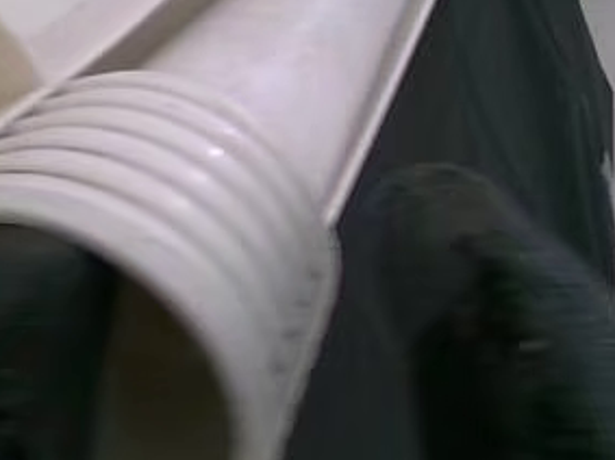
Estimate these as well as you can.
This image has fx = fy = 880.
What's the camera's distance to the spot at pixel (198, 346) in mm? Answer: Approximately 86 mm
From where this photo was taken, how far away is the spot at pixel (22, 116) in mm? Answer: Approximately 94 mm
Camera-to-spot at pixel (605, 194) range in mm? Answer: Approximately 701 mm
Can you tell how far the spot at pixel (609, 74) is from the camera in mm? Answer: Approximately 904 mm
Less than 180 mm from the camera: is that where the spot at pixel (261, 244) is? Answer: Yep
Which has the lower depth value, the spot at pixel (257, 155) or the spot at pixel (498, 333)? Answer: The spot at pixel (498, 333)
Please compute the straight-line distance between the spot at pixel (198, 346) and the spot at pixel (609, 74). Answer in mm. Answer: Approximately 887 mm
